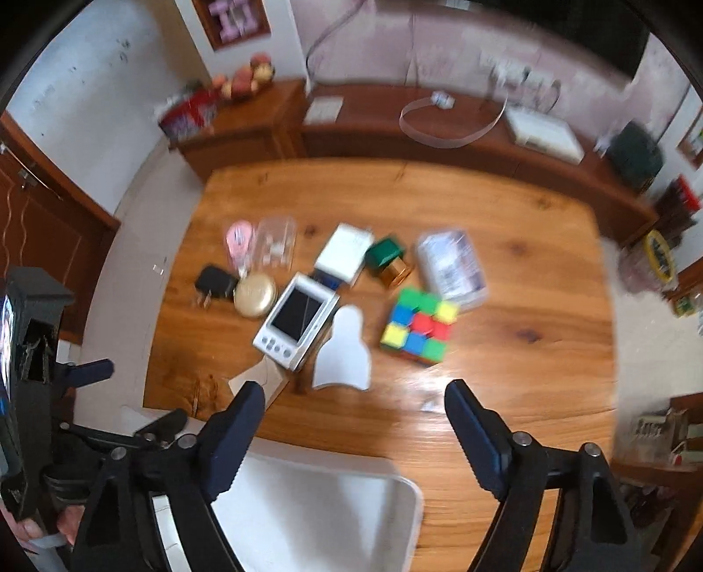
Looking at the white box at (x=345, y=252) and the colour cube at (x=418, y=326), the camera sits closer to the colour cube.
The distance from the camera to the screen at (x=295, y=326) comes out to 26.0 centimetres.
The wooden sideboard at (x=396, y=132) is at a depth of 76.5 centimetres.
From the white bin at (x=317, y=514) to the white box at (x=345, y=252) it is 28.1 centimetres.
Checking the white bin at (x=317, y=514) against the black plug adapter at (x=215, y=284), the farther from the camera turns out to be the black plug adapter.
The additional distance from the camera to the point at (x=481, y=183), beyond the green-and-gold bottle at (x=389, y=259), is 6.2 centimetres.
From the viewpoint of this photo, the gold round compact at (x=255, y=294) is 28.4 centimetres away.
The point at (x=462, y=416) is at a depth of 9.4 centimetres.
